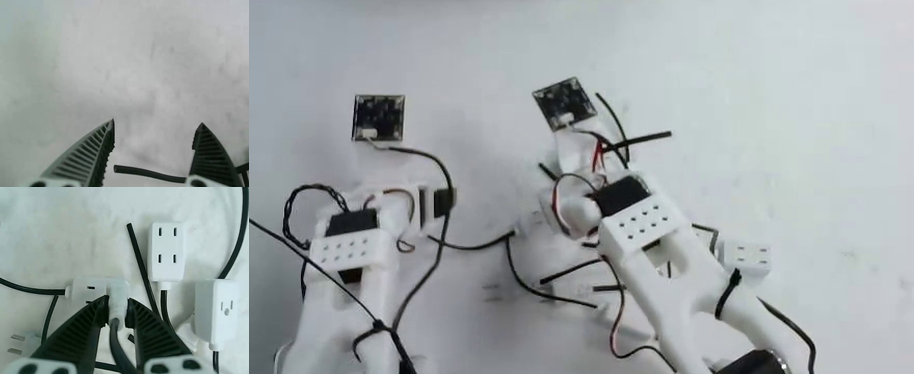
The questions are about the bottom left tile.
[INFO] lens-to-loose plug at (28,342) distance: 18.4 centimeters
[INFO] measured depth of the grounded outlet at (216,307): 15.0 centimeters
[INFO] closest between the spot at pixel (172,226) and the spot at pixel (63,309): the spot at pixel (172,226)
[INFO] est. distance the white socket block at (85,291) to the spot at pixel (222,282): 11.6 centimeters
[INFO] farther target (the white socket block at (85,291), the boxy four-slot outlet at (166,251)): the white socket block
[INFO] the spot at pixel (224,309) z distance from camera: 15.2 centimeters
